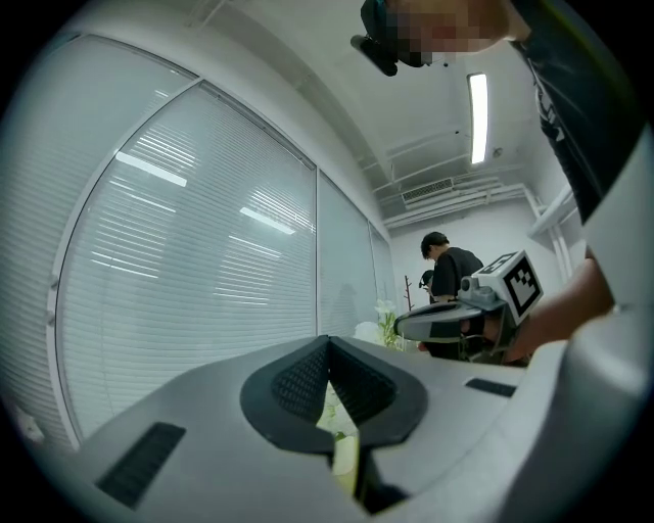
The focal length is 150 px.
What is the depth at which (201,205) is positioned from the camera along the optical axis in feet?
1.66

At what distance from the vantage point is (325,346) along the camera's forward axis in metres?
0.10

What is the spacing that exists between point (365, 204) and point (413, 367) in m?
2.35

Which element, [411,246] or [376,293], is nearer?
[376,293]

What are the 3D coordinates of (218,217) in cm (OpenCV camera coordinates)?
(-46.5, -18.6, 56.4)

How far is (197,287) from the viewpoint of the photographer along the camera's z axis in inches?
18.02

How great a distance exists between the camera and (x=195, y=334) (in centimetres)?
41.1

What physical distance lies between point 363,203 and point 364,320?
1.57 metres

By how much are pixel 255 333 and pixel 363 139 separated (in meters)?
2.84

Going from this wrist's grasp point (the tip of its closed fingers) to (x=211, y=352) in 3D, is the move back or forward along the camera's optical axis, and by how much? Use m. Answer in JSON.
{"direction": "forward", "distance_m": 0.325}

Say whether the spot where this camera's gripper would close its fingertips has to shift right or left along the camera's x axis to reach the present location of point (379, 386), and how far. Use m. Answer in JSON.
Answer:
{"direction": "right", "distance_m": 0.018}

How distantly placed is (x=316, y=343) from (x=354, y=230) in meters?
1.64

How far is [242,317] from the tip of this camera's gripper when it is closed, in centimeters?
61.5

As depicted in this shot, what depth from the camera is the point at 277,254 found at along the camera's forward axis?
0.79m

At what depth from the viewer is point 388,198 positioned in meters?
2.97

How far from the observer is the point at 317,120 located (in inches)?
61.68

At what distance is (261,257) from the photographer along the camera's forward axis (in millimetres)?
709

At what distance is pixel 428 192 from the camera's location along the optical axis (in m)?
2.23

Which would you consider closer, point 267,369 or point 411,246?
point 267,369

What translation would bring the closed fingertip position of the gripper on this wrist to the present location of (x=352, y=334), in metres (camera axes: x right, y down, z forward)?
(0.193, 0.554, 1.074)

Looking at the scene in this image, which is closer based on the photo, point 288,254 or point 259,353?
point 259,353

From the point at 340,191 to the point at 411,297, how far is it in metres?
2.30

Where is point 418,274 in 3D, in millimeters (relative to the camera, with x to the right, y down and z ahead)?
(1759, 264, 2725)

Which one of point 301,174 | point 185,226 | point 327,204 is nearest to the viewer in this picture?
point 185,226

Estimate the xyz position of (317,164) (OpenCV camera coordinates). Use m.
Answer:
(-0.092, -0.872, 1.269)

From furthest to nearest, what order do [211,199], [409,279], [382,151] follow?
[409,279] > [382,151] > [211,199]

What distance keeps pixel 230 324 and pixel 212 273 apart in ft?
0.70
